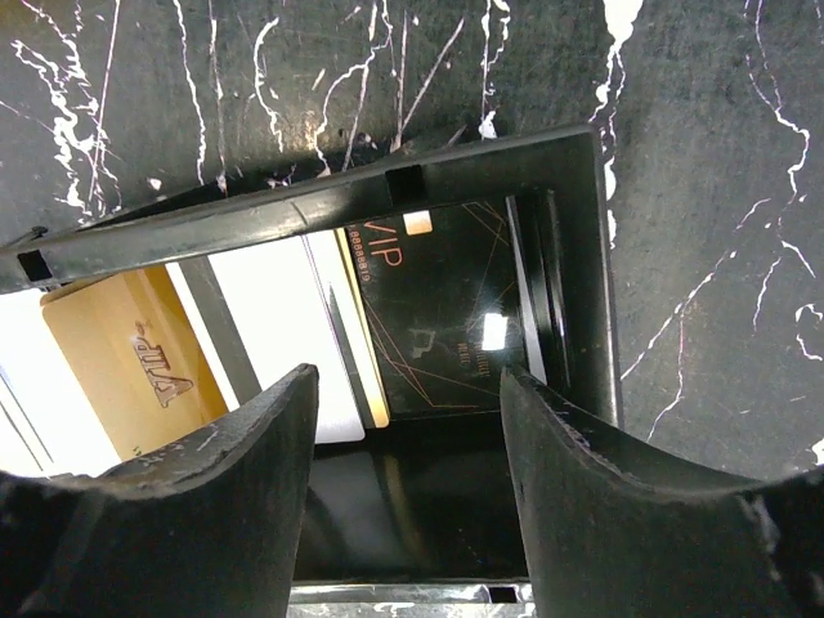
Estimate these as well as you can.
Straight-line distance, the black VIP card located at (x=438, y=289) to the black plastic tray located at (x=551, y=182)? 9.3 centimetres or so.
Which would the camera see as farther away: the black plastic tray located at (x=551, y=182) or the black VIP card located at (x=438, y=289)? The black VIP card is deeper.
